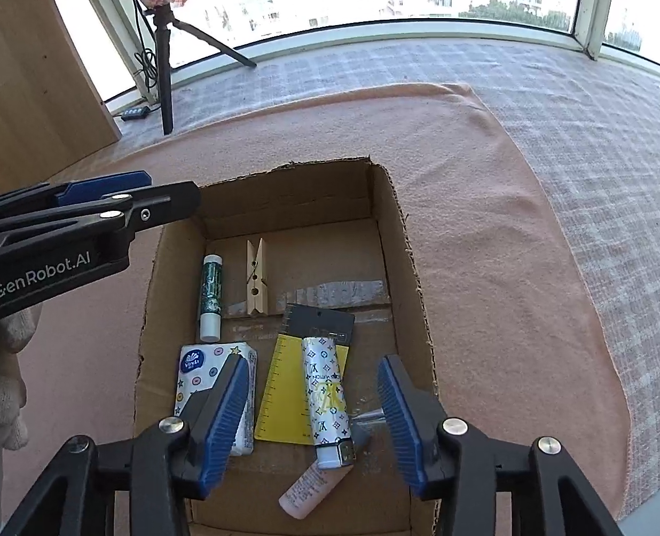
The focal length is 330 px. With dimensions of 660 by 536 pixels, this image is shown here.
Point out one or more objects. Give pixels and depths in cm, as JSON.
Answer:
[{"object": "pink tube", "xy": [310, 487], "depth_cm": 16.0}]

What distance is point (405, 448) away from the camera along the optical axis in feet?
0.25

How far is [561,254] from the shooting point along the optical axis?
0.23 meters

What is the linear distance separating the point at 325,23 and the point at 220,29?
0.18 m

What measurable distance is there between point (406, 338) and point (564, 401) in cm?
13.6

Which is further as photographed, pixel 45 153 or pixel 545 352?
pixel 45 153

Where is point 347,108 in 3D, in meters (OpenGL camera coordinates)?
(0.022, 0.189, -0.357)

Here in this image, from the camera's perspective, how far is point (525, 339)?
8.17 inches

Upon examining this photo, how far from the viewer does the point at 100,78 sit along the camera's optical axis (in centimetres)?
41.9

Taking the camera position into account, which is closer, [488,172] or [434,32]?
[488,172]

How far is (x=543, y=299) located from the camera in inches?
8.63

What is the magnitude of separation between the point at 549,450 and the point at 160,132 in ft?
1.73

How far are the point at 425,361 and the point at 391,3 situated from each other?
0.57 meters

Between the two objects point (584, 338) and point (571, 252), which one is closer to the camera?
point (584, 338)

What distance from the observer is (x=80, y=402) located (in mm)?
225

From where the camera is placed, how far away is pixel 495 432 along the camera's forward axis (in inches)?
7.12

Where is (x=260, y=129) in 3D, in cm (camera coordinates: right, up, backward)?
(-8.0, 16.5, -36.0)

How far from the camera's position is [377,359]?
21.5 cm
